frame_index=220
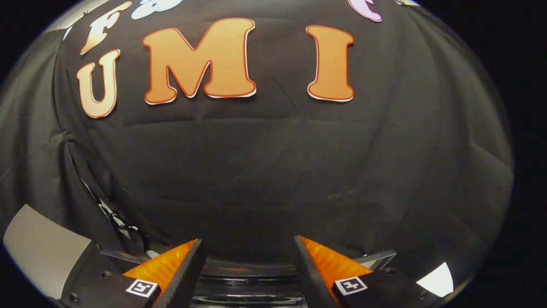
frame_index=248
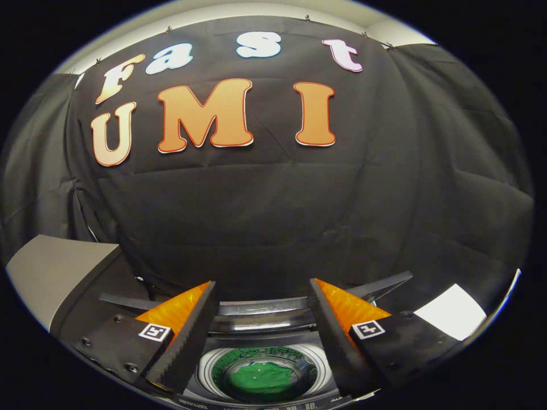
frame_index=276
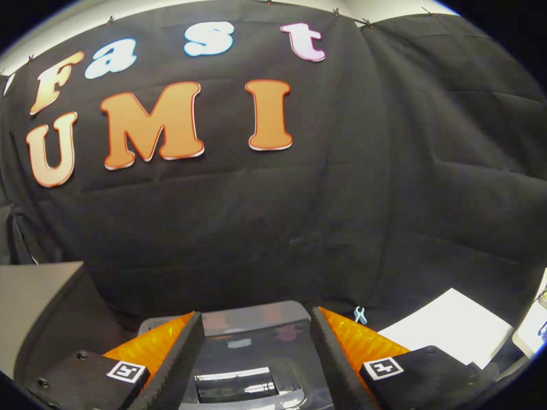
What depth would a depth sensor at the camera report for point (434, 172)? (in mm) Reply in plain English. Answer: Estimated at 770 millimetres.
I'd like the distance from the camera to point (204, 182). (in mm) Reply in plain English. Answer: Its depth is about 780 millimetres.
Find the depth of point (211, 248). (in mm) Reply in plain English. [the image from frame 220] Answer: 837 millimetres, roughly.
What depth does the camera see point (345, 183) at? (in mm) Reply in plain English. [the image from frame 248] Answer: Looks like 735 millimetres.
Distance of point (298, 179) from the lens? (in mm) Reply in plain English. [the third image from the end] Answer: Roughly 666 millimetres.
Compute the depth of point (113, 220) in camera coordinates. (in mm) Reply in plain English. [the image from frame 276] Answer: 724 millimetres or so.
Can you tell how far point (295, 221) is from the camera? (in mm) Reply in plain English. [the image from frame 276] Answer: Around 905 millimetres.
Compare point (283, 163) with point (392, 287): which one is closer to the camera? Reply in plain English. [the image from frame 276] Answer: It's point (283, 163).
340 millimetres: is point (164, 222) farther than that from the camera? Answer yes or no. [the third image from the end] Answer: yes
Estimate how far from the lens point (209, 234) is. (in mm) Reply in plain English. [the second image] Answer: 768 millimetres.
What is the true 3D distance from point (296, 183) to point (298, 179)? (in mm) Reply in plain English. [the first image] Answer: Around 21 millimetres, point to point.
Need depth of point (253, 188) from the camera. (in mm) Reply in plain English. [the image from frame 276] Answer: Depth: 830 millimetres.
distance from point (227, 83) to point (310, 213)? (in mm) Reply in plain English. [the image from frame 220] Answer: Approximately 653 millimetres.
